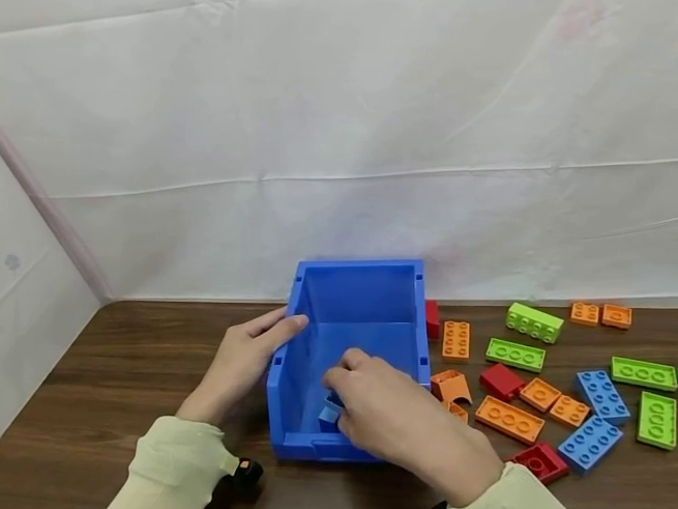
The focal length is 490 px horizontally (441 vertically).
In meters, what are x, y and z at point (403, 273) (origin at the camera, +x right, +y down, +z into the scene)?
(0.078, 0.025, 0.585)

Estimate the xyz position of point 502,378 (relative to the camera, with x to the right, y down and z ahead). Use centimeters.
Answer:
(18.6, 15.7, 54.3)

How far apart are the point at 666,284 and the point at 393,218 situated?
1.193ft

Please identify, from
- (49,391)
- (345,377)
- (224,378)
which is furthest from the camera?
(49,391)

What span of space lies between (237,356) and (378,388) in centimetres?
16.0

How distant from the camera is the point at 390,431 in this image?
1.135ft

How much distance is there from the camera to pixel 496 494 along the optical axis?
301mm

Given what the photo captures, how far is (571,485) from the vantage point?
44.6 cm

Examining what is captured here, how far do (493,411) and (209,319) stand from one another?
406mm

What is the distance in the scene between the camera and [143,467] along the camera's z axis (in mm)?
391

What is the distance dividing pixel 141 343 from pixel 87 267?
0.478 feet

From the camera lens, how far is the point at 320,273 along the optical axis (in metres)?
0.596

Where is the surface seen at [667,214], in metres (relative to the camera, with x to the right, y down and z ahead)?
(0.381, -0.051, 0.559)

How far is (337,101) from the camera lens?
52.5 centimetres

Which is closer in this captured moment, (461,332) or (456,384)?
(456,384)

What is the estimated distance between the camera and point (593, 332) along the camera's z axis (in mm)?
607

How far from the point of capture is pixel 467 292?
0.655 m

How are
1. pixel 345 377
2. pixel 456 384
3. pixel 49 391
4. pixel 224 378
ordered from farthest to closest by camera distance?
1. pixel 49 391
2. pixel 456 384
3. pixel 224 378
4. pixel 345 377

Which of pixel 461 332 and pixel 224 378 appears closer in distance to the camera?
pixel 224 378

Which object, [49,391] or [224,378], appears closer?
[224,378]

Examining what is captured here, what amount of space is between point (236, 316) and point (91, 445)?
255mm

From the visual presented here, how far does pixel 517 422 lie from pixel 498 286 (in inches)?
8.23

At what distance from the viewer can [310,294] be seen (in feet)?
2.003
